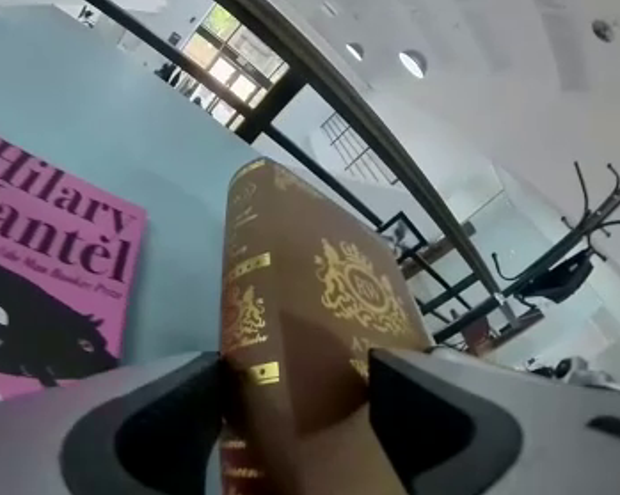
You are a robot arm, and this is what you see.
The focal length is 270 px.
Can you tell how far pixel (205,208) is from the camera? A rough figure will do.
About 0.3 metres
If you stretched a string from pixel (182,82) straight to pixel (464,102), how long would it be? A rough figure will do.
About 6.2 metres
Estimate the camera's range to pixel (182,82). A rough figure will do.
About 5.3 metres
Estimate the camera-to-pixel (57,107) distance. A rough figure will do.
About 0.2 metres
